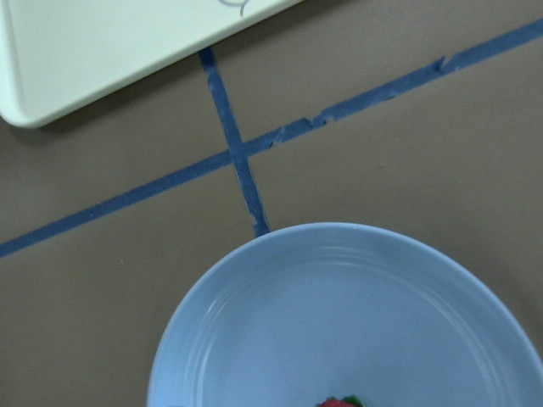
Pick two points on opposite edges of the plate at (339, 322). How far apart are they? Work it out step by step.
True size ~ 17.0 cm
Opposite edges: (173, 315), (512, 315)
Size in the image = 512 - 173 = 339 px
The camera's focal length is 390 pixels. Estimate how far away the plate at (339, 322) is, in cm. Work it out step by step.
Depth = focal length * true size / size in the image = 390 * 17.0 / 339 = 19.6 cm
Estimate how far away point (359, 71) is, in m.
0.237
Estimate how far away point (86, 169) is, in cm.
27.9
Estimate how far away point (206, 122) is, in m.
0.259
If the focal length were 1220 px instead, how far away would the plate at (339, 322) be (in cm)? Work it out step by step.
Depth = focal length * true size / size in the image = 1220 * 17.0 / 339 = 61.2 cm
